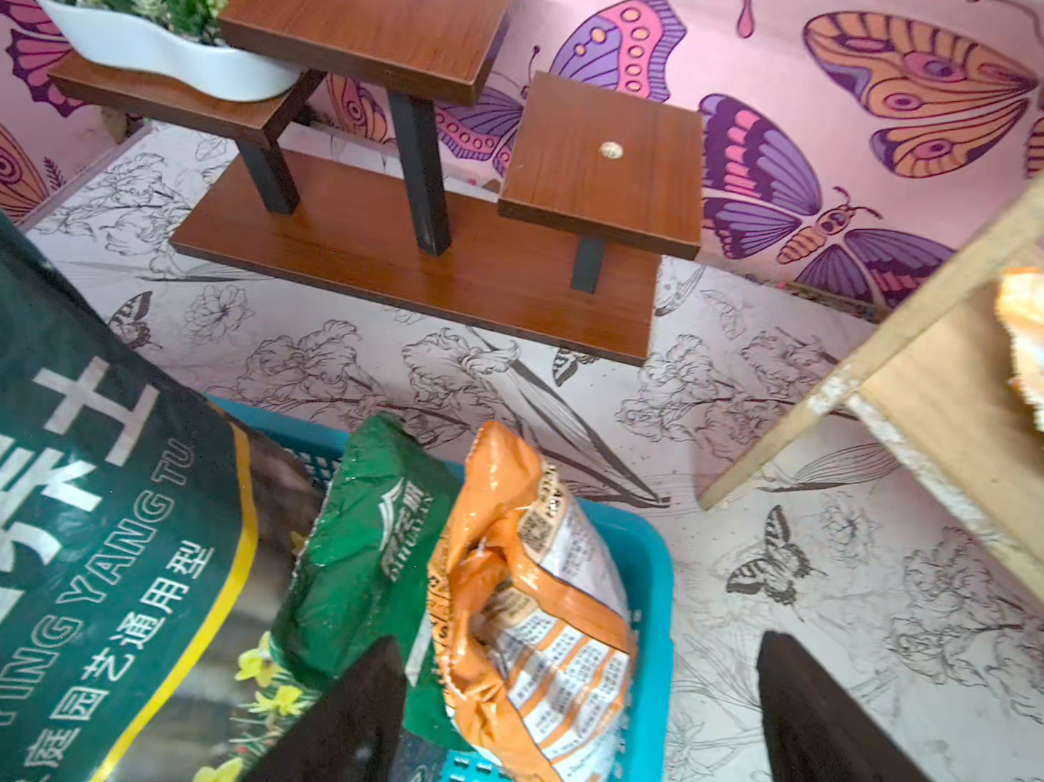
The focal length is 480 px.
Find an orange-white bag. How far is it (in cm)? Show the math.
Position in the image: (527, 593)
Edges: (436, 647), (627, 605)
Apparent size = √((627 − 436)² + (647 − 605)²) = 196 px
Actual size ≈ 9.4 cm
Depth = focal length × actual size / apparent size = 480 × 9.4 / 196 = 23.0 cm
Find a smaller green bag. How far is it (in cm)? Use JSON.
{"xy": [355, 599], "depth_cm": 21.1}
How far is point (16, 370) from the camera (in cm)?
14.9
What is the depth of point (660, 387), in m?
0.48
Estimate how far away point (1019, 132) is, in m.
0.42
